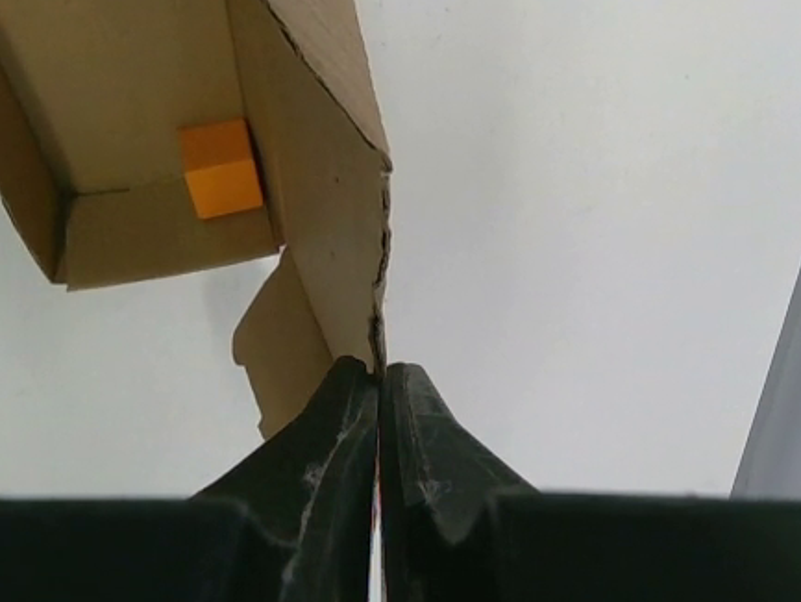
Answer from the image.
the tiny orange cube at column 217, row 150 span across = 2.8 centimeters.
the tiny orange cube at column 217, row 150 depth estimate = 30.4 centimeters.
